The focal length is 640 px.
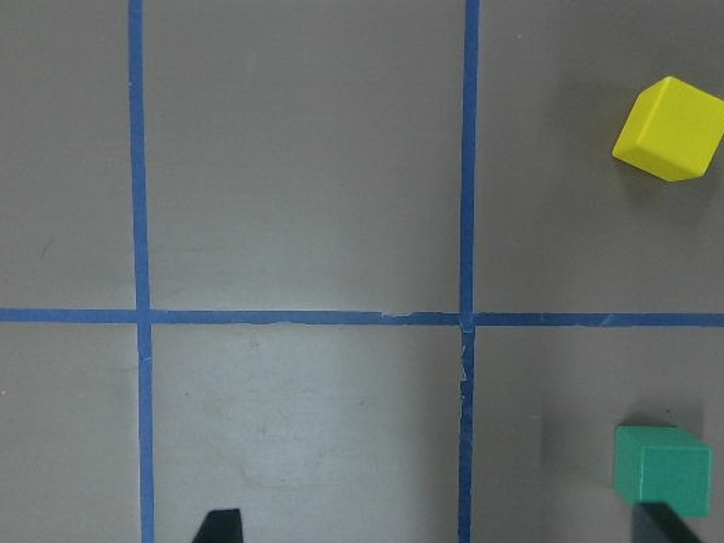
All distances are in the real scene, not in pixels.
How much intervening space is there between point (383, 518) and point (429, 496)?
0.127 feet

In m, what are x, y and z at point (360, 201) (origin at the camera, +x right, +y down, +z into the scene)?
(-0.001, -0.052, 0.471)

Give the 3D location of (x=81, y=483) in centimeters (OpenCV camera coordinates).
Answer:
(-21.4, 16.2, 48.9)

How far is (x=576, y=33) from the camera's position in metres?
0.460

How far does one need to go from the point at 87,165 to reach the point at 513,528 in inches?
16.51

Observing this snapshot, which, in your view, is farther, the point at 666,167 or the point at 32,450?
the point at 32,450

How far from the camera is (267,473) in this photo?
48.4 centimetres

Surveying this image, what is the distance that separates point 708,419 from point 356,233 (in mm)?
301

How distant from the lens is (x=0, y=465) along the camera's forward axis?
490 mm

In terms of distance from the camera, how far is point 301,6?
46.6 centimetres

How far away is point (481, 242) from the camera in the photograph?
47.0cm

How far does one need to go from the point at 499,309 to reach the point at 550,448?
0.113 meters

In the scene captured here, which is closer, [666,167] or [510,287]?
[666,167]

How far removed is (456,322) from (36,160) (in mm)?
331

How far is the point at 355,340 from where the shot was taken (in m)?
0.477

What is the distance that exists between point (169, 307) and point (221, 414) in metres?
0.090

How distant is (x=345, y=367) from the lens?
0.478 m

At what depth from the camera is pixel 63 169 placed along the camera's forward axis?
18.78 inches

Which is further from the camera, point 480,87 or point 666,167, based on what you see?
point 480,87

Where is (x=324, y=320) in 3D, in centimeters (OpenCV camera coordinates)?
(-2.8, 3.7, 47.6)

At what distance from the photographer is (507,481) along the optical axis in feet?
1.569
